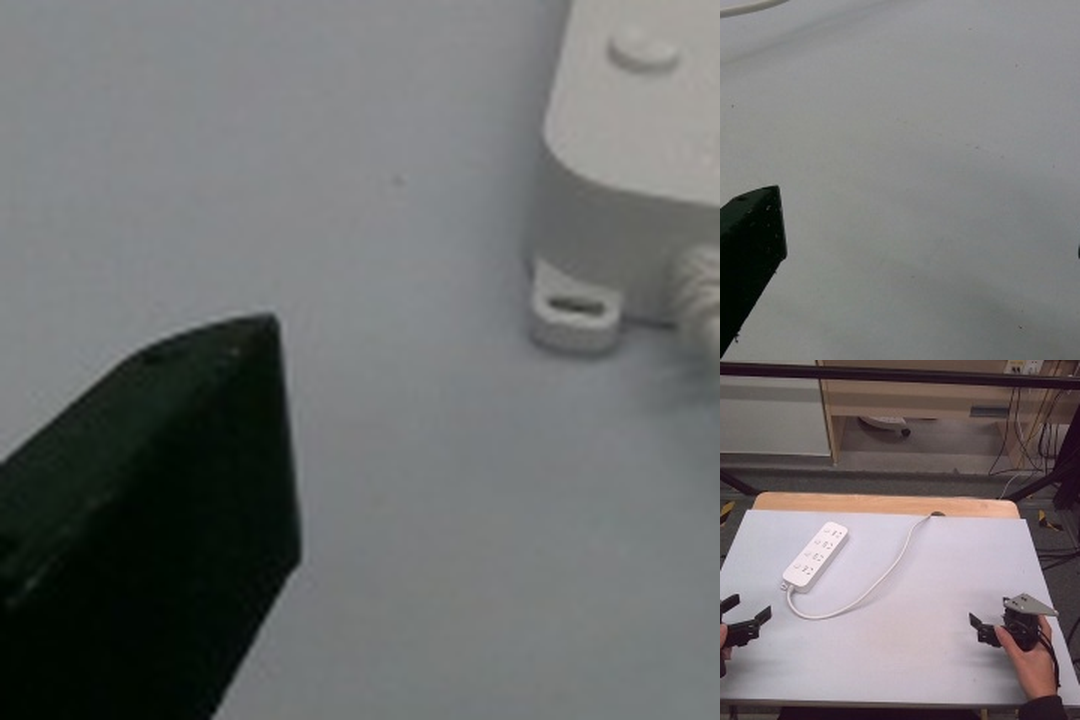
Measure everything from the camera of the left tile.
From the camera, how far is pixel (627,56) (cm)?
Looks like 22cm.

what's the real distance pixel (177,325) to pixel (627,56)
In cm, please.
About 10cm, straight-line.

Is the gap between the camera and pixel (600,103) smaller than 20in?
Yep.

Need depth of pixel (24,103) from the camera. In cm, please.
About 27cm from the camera.

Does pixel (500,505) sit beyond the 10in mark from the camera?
Nope.

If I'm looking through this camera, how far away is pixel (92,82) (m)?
I'd say 0.27m.

